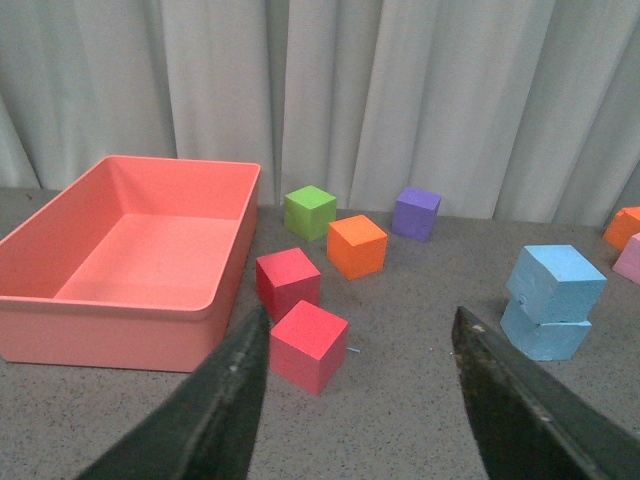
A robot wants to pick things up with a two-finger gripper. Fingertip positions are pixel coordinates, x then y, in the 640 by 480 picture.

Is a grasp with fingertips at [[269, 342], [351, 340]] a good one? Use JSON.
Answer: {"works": true}

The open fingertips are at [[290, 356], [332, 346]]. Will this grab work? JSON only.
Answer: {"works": false, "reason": "too_narrow"}

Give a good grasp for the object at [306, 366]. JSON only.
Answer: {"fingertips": [[268, 361], [351, 342]]}

